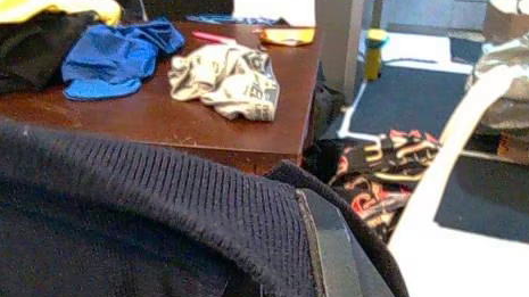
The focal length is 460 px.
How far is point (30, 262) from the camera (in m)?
0.111
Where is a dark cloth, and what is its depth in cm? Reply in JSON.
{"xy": [11, 57], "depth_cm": 70.7}
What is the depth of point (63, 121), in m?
0.641
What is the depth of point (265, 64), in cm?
82.3
